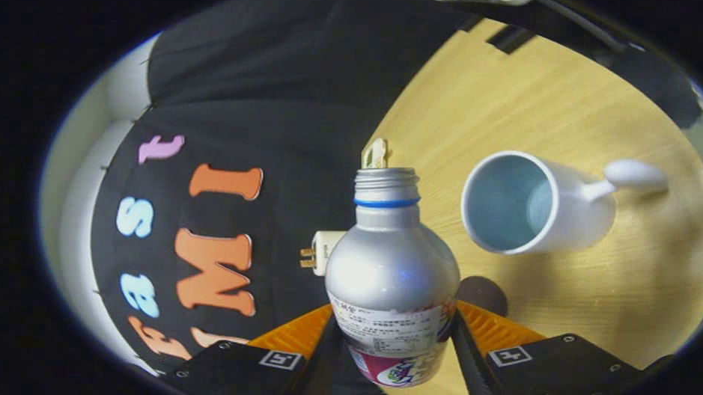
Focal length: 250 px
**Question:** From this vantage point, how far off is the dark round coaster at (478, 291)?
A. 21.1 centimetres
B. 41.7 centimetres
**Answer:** A. 21.1 centimetres

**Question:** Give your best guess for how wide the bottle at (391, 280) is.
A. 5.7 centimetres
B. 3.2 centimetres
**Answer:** A. 5.7 centimetres

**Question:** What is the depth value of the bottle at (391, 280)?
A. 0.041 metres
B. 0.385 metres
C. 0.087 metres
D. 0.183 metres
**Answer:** C. 0.087 metres

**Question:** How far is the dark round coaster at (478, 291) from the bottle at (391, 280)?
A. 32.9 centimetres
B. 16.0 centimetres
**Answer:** B. 16.0 centimetres

